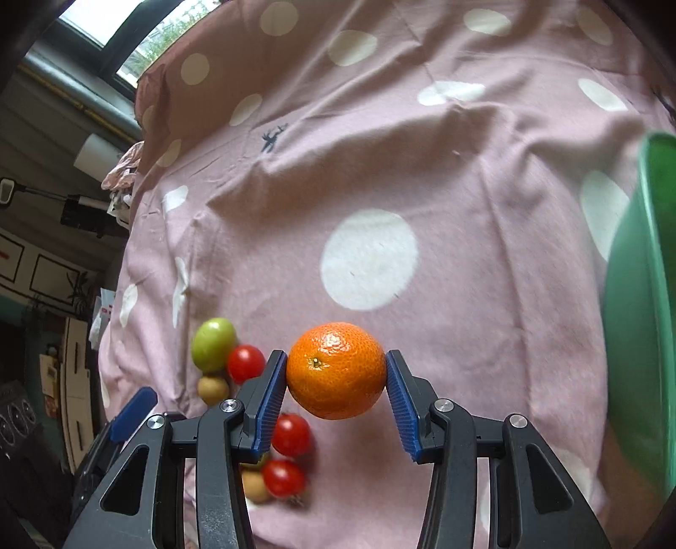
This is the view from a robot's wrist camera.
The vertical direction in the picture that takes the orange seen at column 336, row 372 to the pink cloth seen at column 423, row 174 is up.
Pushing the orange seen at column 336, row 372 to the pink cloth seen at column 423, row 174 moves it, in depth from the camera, farther
